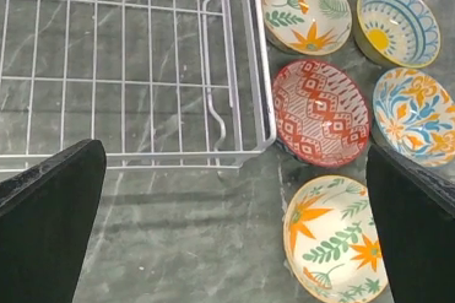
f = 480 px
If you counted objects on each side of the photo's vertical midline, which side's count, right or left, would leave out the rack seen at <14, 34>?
right

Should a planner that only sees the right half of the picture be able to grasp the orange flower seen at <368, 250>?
yes

